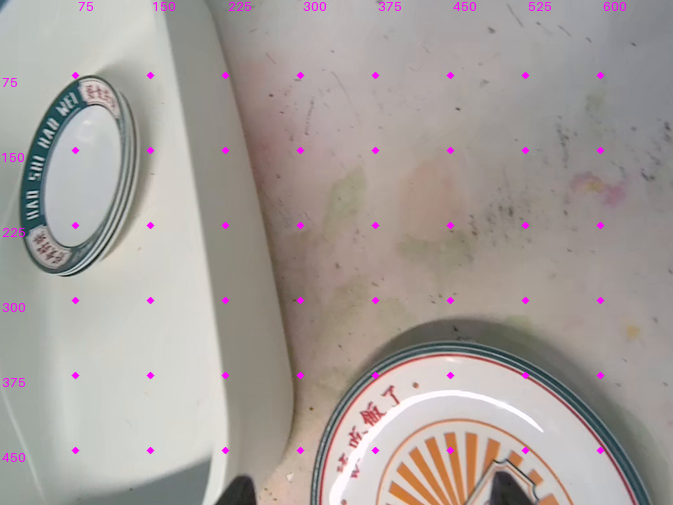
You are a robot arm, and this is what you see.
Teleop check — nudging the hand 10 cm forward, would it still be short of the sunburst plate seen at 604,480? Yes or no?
no
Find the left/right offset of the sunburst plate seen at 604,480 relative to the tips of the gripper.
right: 11.2 cm
